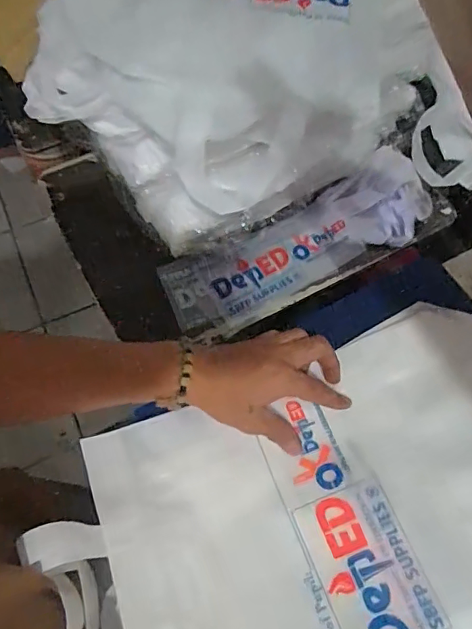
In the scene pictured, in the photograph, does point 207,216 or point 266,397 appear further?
point 207,216

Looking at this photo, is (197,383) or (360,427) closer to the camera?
(197,383)

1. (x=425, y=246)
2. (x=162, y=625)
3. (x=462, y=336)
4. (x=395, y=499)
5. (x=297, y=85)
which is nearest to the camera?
(x=162, y=625)

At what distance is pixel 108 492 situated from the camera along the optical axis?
42.7 centimetres

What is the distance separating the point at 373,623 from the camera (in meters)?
0.398

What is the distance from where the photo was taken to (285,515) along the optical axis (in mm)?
443

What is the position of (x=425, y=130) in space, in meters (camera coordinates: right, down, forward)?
(0.290, -0.283, 0.759)

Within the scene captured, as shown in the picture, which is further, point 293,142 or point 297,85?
point 297,85

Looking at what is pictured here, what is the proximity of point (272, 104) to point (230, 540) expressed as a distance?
0.442 metres

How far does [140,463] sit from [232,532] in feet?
0.334

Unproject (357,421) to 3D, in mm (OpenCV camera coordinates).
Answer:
(117, 103, 477)

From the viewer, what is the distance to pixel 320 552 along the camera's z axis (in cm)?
42.7

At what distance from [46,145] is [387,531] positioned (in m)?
0.766

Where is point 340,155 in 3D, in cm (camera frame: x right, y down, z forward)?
(15.3, -23.2, 72.3)

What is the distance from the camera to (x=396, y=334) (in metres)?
0.501

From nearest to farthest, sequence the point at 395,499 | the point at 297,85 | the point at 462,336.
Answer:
1. the point at 395,499
2. the point at 462,336
3. the point at 297,85

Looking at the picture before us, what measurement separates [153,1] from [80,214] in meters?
0.325

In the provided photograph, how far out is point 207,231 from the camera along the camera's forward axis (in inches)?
26.79

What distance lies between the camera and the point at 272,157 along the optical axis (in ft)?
1.818

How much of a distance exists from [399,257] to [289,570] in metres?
0.463

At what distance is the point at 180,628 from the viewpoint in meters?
0.390

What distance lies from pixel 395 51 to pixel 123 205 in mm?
432

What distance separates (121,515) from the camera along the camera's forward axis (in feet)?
1.386
